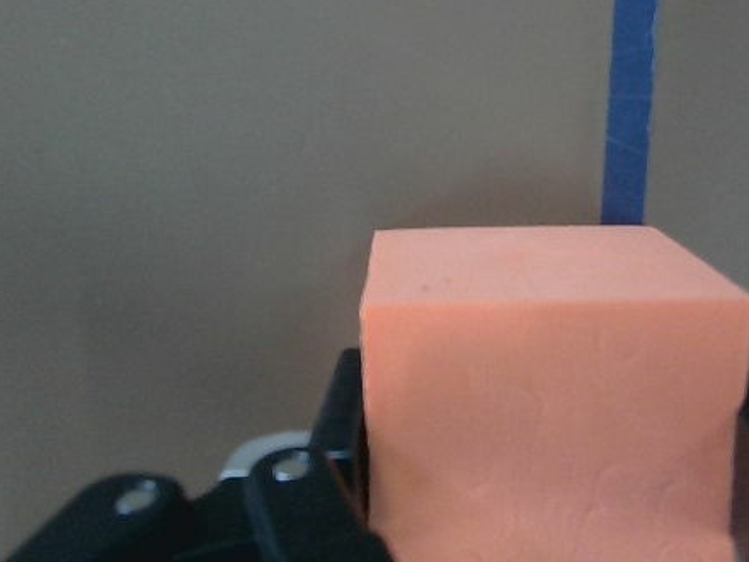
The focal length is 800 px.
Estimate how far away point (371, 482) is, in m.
0.12
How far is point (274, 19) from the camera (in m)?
0.16
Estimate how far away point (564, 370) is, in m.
0.12
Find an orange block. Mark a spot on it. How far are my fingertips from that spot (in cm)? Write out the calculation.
Where the fingertips would meet: at (537, 387), depth ≈ 15.9 cm
Orange block: at (555, 372), depth ≈ 12.3 cm
Forward = object depth − fingertip depth = 12.3 − 15.9 = -3.6 cm
Right of the fingertips ≈ 0.0 cm
Down from the fingertips ≈ -1.1 cm
Straight-line distance = √(forward² + right² + down²) = √((-3.6)² + 0.0² + (-1.1)²) = 3.8 cm
